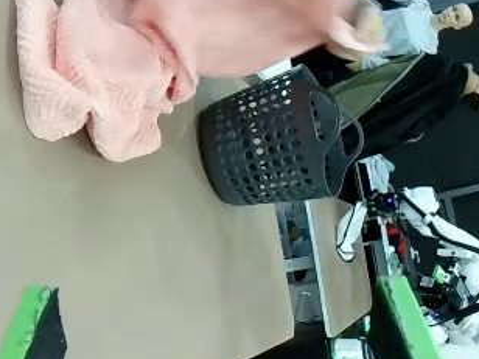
Input: Given the pale pink towel at (112, 58), is the dark perforated plastic basket at (271, 137) left or right of it in the image?
Output: right
Input: Picture-wise, does getting the dark perforated plastic basket at (271, 137) to the pale pink towel at (112, 58) require moving it down or up?
Output: up
Input: Is the dark perforated plastic basket at (271, 137) wider than a width of 0.4 m? Write 1 for yes and 0 for no.
Output: 0
